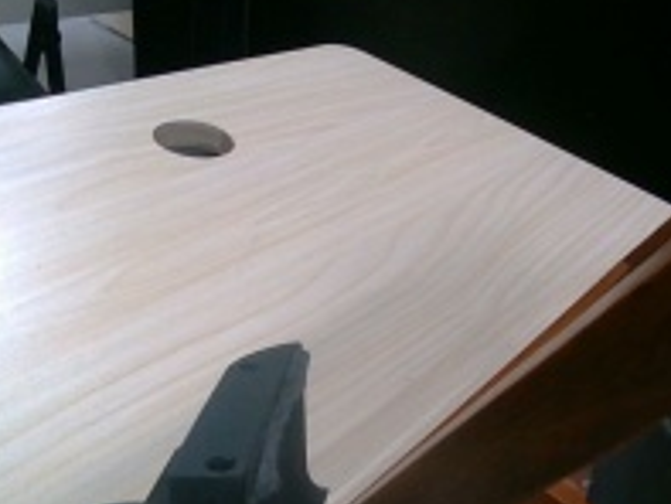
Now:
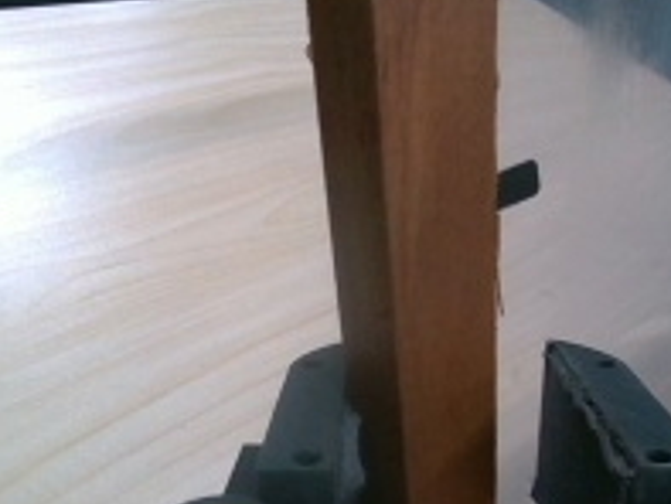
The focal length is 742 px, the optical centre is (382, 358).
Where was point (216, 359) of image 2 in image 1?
[53, 408]
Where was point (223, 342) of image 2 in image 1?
[60, 393]
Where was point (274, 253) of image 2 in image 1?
[111, 313]
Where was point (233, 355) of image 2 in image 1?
[68, 403]
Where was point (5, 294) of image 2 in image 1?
out of view
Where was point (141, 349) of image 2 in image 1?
out of view
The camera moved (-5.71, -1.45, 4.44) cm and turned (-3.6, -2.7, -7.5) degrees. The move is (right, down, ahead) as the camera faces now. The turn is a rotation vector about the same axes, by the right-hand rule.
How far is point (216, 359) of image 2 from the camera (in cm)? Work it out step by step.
Same point in image 1: (53, 408)
Lens distortion: small
Corrected for the turn = (53, 408) rotated by (3.6, 2.7, 7.5) degrees = (93, 321)
Disparity in x = 93 - 216 = -123 px
Pixels from centre = 93 - 382 = -289 px
Depth = (focal length · move right - pixels from centre · move ahead) / disparity = (742 · (-5.71) - (-289) · 4.44) / (-123) = (-4236.82 - (-1283.16)) / (-123) = -2953.66 / (-123) = 24.0 cm
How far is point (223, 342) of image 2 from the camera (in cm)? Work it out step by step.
Same point in image 1: (60, 393)
Lens distortion: small
Corrected for the turn = (60, 393) rotated by (3.6, 2.7, 7.5) degrees = (102, 307)
Disparity in x = 102 - 223 = -121 px
Pixels from centre = 102 - 382 = -280 px
Depth = (focal length · move right - pixels from centre · move ahead) / disparity = (742 · (-5.71) - (-280) · 4.44) / (-121) = (-4236.82 - (-1243.2)) / (-121) = -2993.62 / (-121) = 24.7 cm
